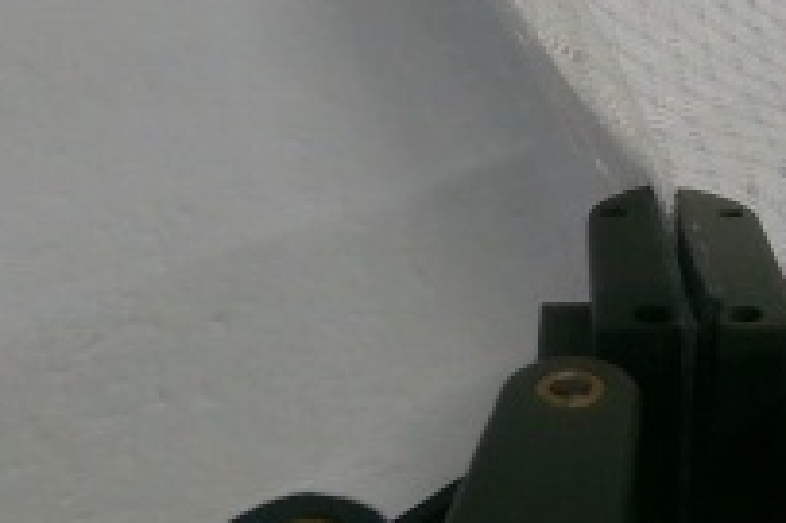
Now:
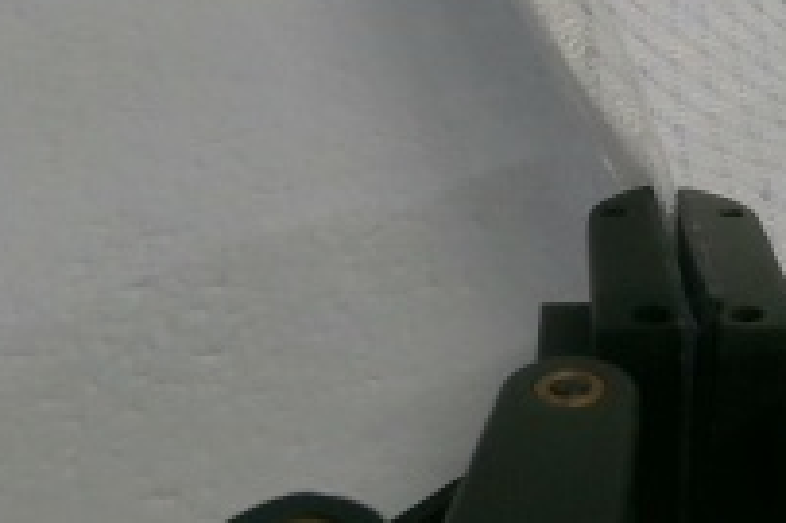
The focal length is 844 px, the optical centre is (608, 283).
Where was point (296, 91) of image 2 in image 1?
out of view
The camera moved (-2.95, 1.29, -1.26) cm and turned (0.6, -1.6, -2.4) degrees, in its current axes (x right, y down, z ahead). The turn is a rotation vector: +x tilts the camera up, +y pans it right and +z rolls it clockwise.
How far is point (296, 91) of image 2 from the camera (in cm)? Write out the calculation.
In image 1: out of view, so can't triangulate
Depth by eye ≈ 12.1 cm
